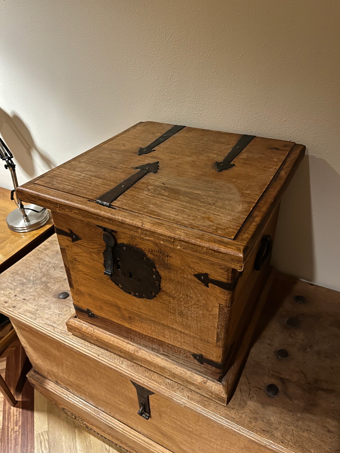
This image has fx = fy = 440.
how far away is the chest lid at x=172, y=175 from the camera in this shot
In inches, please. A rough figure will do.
Somewhere near 37 in.
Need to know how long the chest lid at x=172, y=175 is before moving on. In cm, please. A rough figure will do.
53 cm.
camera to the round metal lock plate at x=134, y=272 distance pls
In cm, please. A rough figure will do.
That's 93 cm.
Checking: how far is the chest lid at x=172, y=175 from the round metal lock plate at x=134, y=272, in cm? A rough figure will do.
I'd say 22 cm.
